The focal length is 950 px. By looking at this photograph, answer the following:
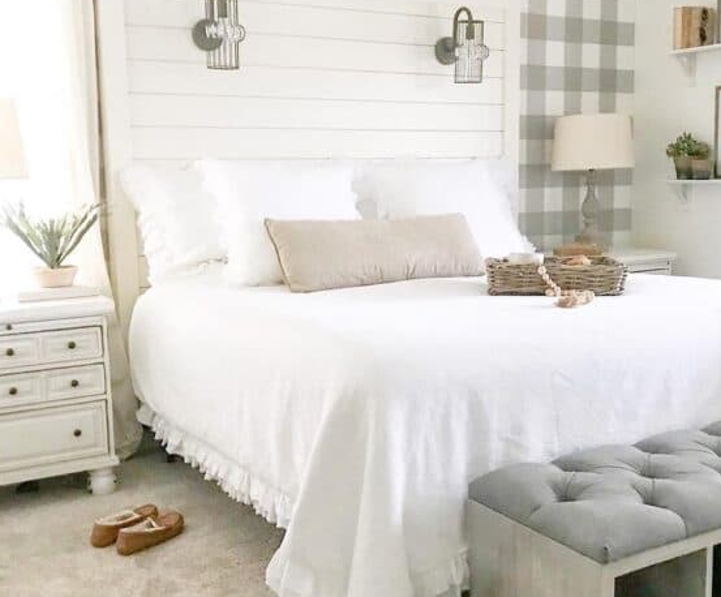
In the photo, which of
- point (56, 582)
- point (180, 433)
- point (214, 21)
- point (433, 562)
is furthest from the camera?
point (214, 21)

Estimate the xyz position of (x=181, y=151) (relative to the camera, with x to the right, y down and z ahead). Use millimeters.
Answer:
(-695, -572, 3779)

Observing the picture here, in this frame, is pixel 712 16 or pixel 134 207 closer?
pixel 134 207

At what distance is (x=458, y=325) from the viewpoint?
2304 millimetres

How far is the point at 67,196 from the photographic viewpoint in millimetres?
3517

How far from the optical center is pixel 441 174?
12.9ft

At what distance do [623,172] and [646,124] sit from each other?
0.27 meters

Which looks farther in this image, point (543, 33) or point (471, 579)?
point (543, 33)

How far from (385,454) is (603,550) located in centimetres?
48

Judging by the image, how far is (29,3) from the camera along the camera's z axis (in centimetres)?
340

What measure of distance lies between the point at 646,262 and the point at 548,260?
64.8 inches

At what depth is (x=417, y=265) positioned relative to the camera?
10.7 ft

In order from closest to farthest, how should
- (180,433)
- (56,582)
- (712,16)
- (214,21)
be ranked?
(56,582) < (180,433) < (214,21) < (712,16)

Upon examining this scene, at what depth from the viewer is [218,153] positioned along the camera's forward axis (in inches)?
151

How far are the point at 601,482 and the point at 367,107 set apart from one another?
100 inches

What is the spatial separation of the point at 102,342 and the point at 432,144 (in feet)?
5.97

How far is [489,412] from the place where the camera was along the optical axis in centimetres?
210

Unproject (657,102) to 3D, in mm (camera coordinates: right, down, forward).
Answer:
(1516, -1002, 4804)

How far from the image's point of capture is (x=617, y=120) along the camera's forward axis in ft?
14.4

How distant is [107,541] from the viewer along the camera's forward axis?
2.81 metres

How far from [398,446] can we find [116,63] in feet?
7.39

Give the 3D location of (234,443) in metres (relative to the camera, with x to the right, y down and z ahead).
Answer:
(-0.34, 0.40, 2.63)

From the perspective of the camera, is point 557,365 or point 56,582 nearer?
point 557,365
